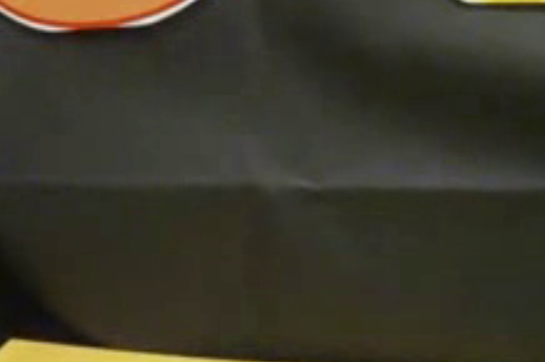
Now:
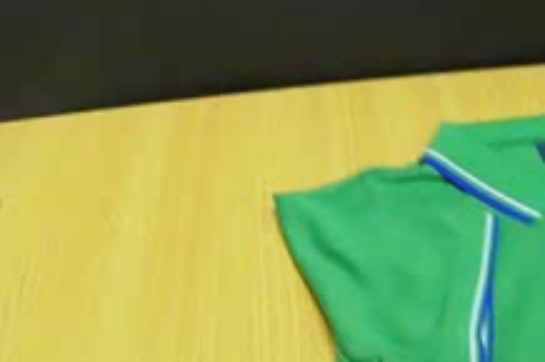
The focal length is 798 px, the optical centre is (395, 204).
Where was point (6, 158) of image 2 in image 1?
out of view
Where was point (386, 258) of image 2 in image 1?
out of view
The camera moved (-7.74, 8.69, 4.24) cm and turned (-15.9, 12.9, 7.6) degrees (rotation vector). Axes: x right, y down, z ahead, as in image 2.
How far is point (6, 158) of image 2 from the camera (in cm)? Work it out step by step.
Match in image 1: out of view, so can't triangulate
Estimated depth ≈ 55.6 cm
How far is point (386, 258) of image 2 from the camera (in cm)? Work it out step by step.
Match in image 1: out of view, so can't triangulate
Estimated depth ≈ 41.3 cm
